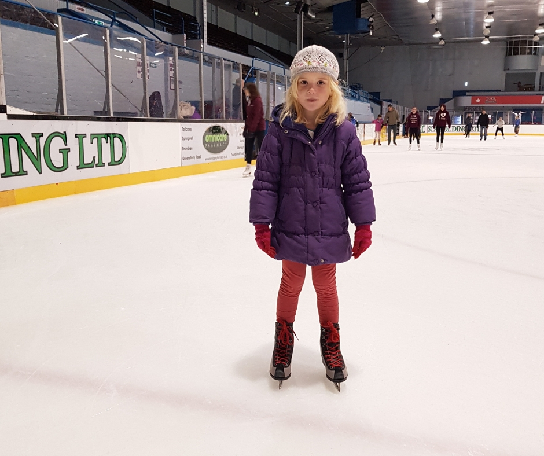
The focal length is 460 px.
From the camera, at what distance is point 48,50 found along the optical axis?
5.20 m

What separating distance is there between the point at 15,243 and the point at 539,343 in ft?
9.67

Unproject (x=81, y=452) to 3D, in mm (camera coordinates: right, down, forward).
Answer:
(-454, 537, 1107)

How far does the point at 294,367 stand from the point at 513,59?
31.9m

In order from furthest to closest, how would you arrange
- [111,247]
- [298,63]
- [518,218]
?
1. [518,218]
2. [111,247]
3. [298,63]

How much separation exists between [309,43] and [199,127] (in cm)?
1963

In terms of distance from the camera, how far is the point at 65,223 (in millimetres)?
3617

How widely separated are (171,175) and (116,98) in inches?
52.3

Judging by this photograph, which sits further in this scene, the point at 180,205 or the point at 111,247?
the point at 180,205

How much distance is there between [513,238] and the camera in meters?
3.12

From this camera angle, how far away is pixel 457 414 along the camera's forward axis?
4.14 feet

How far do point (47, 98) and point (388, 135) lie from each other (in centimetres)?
1243

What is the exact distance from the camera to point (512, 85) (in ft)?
96.0

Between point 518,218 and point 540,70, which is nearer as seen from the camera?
point 518,218

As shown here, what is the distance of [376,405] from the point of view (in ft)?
4.26

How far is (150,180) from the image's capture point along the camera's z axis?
6406mm

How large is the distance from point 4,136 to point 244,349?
3.72m

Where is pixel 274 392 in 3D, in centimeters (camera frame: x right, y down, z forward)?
(1, 49, 138)

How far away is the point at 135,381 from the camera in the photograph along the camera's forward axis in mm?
1419

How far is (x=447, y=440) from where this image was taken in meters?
1.16

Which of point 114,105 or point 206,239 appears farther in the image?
point 114,105

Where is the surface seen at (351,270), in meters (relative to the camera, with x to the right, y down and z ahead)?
(0.43, 0.23, 2.48)

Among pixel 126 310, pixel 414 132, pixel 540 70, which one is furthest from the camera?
pixel 540 70
